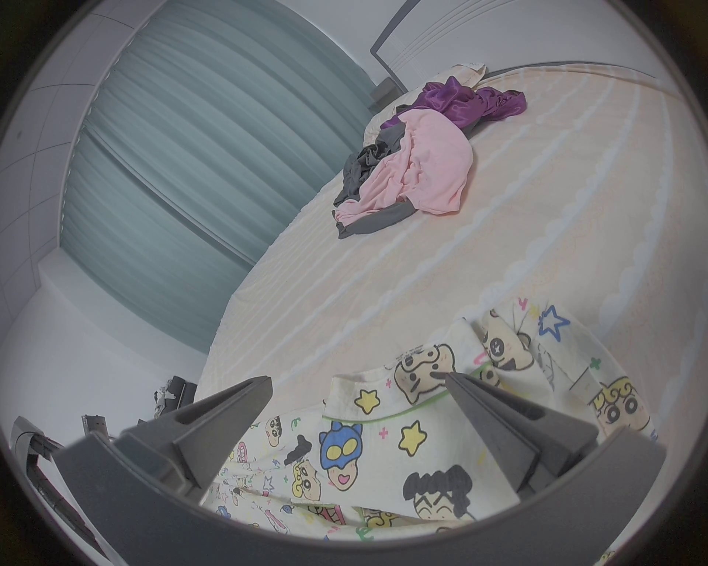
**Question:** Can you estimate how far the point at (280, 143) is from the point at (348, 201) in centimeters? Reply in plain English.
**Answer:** About 122.9 centimetres apart.

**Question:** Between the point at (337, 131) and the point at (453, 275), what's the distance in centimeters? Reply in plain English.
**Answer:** I'd say 153.5 centimetres.

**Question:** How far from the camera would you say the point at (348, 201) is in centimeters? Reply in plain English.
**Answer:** Approximately 37.7 centimetres.

